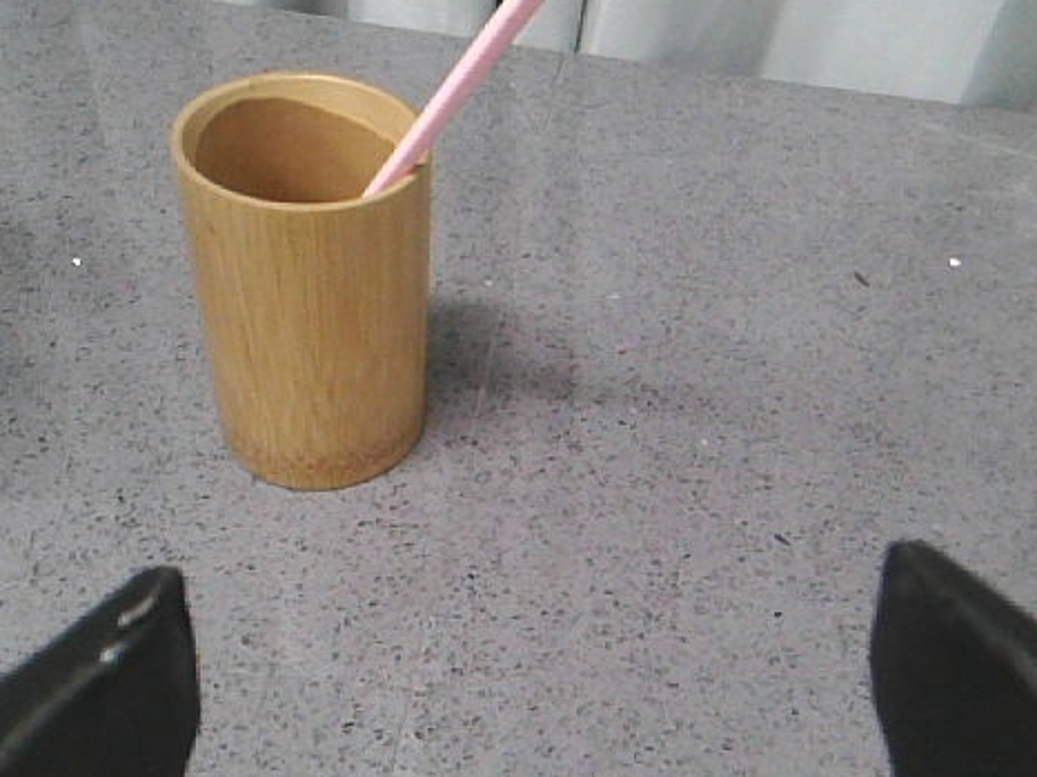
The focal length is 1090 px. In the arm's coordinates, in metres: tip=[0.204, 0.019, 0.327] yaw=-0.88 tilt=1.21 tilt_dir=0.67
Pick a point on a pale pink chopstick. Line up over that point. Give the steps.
Pale pink chopstick: at (466, 63)
Going straight down, the gripper lands: below the image
Gap right in the image ≈ -0.018 m
Gap up in the image ≈ 0.212 m
Image right, in the arm's axes = (cos(yaw), sin(yaw)) = (cos(-0.88), sin(-0.88)) = (0.637, -0.771)
Image up, in the arm's axes = (-sin(yaw), cos(yaw)) = (0.771, 0.637)
Move = gap right × image right + gap up × image up = -0.018 × (0.637, -0.771) + 0.212 × (0.771, 0.637) = (0.152, 0.149) m
New position = tip + move = (0.204, 0.019) + (0.152, 0.149) = (0.356, 0.168) m
Distance to move = √(0.152² + 0.149²) = 0.213 m
Lined up before moving (within 0.02 m)? 0.213 ≥ 0.02, so no
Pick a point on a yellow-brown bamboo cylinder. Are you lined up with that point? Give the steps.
Yellow-brown bamboo cylinder: at (305, 286)
Going straight down, the gripper lands: below the image
Gap right in the image ≈ -0.067 m
Gap up in the image ≈ 0.197 m
Image right, in the arm's axes = (cos(yaw), sin(yaw)) = (cos(-0.88), sin(-0.88)) = (0.637, -0.771)
Image up, in the arm's axes = (-sin(yaw), cos(yaw)) = (0.771, 0.637)
Move = gap right × image right + gap up × image up = -0.067 × (0.637, -0.771) + 0.197 × (0.771, 0.637) = (0.109, 0.177) m
New position = tip + move = (0.204, 0.019) + (0.109, 0.177) = (0.313, 0.196) m
Distance to move = √(0.109² + 0.177²) = 0.208 m
Lined up (within 0.02 m)? 0.208 ≥ 0.02, so no
